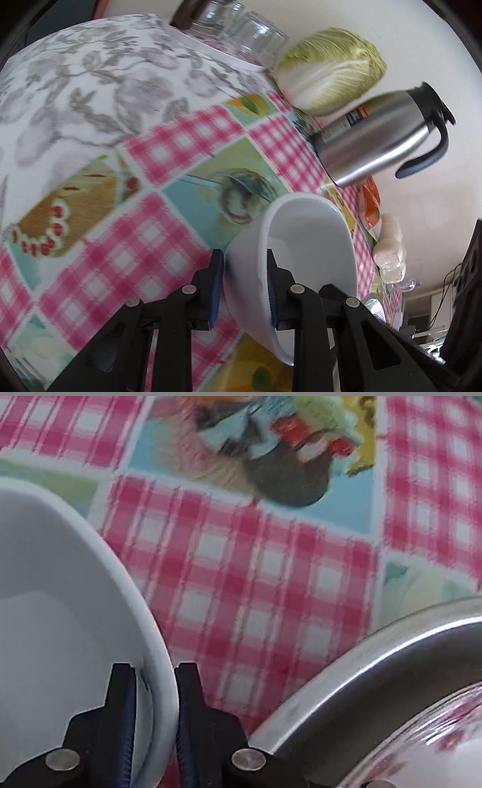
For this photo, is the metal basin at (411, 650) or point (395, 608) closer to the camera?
The metal basin at (411, 650).
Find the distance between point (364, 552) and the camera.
Approx. 0.193 meters.
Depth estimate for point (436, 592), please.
Approx. 0.194 meters.
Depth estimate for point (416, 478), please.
Approx. 0.209 meters.
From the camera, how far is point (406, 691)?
Approx. 0.125 meters.
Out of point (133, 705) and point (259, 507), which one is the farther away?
Point (259, 507).
